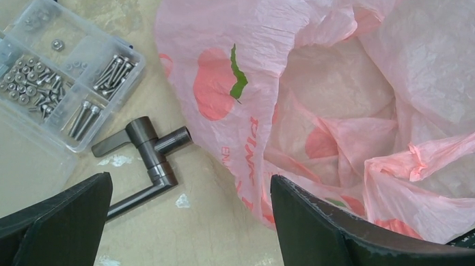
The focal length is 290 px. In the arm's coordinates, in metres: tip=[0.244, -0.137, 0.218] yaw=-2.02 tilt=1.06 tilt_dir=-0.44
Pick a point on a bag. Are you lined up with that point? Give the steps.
Bag: pixel (334, 93)
Where the gripper would land, going straight down: (199, 190)
Error right in the image ≈ 0.169 m
Error up in the image ≈ 0.121 m
Image right, in the arm's axes = (cos(yaw), sin(yaw)) = (cos(-2.02), sin(-2.02)) = (-0.434, -0.901)
Image up, in the arm's axes = (-sin(yaw), cos(yaw)) = (0.901, -0.434)
Move = error right × image right + error up × image up = 0.169 × (-0.434, -0.901) + 0.121 × (0.901, -0.434) = (0.036, -0.205) m
New position = tip + move = (0.244, -0.137) + (0.036, -0.205) = (0.280, -0.342) m
Distance to move = √(0.036² + (-0.205)²) = 0.208 m
Lined up (within 0.02 m)? 0.208 ≥ 0.02, so no
